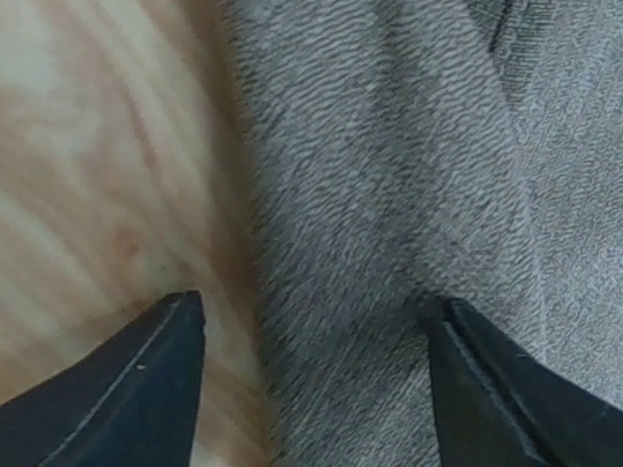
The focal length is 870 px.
Input: Which is farther out, the spot at pixel [592, 62] or the spot at pixel [58, 242]?
Output: the spot at pixel [592, 62]
Input: Out of the spot at pixel [603, 373] and the spot at pixel [379, 211], which is closer in?
Output: the spot at pixel [379, 211]
Input: depth of the spot at pixel [425, 228]
Spell it out.
Output: sixteen centimetres
Input: Estimate how far from the lens the spot at pixel [164, 381] is. Spell it out.
Output: twelve centimetres
